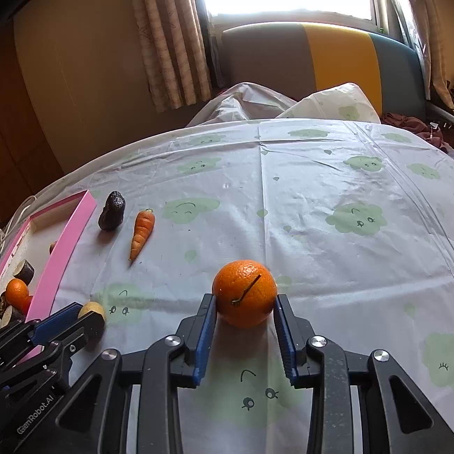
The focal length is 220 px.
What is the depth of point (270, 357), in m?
0.12
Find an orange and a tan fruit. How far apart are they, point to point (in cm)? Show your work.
Orange: at (244, 285), depth ~ 11.7 cm
Tan fruit: at (94, 308), depth ~ 13.2 cm
Difference in the image plane ~ 12.0 cm
Depth difference = 13.2 - 11.7 = 1.5 cm
Total distance = sqrt(difference in the image plane**2 + depth difference**2) = sqrt(12.0**2 + 1.5**2) = 12.1 cm
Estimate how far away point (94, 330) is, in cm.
11.8
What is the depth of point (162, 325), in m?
0.14
